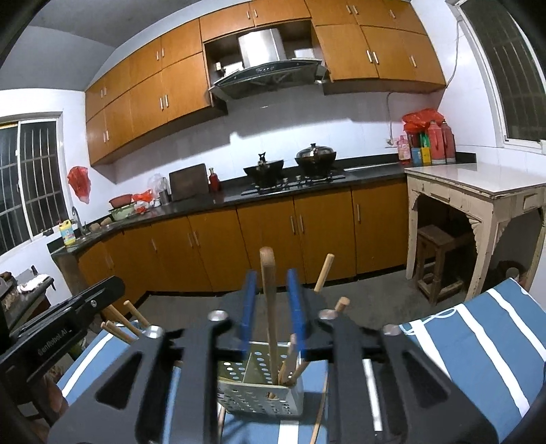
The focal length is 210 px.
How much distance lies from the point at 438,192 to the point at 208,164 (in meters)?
1.874

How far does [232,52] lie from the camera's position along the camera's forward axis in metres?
1.489

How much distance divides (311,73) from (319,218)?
114.5 centimetres

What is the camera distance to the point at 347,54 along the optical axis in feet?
3.787

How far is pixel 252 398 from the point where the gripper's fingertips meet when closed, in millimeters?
199

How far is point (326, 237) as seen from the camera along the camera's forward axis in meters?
1.400

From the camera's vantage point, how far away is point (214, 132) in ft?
5.987

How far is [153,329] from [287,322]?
1.335m

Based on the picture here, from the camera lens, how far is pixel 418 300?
107.0 centimetres

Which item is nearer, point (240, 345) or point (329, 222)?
point (240, 345)

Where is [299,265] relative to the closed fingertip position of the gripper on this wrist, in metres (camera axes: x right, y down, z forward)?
(0.195, 0.280, 1.365)

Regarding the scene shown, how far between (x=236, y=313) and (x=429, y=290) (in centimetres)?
144.9

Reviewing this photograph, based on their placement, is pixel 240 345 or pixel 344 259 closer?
pixel 240 345

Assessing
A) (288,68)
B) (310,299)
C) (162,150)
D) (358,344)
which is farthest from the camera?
(162,150)

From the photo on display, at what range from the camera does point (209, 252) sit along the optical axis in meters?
1.535

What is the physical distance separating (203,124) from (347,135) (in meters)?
1.357

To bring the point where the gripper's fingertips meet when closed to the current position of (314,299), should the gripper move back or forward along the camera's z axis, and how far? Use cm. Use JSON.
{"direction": "back", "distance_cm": 3.5}

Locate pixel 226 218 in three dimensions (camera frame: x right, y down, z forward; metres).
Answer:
(-0.321, -0.023, 1.430)

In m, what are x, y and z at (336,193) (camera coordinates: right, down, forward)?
(0.411, -0.180, 1.297)

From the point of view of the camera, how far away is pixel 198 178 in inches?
75.69

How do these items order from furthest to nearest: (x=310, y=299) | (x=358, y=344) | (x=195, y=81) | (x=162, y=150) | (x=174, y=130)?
1. (x=162, y=150)
2. (x=174, y=130)
3. (x=195, y=81)
4. (x=310, y=299)
5. (x=358, y=344)

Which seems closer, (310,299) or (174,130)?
(310,299)

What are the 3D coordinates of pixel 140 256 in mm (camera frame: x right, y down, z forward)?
(-1214, 318, 1643)

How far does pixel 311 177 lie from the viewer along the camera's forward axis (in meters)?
1.522

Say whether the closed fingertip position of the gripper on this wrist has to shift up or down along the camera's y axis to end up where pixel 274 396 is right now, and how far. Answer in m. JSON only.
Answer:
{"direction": "down", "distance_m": 0.171}

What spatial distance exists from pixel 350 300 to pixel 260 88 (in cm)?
180.9

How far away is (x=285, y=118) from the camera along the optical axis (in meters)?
1.722
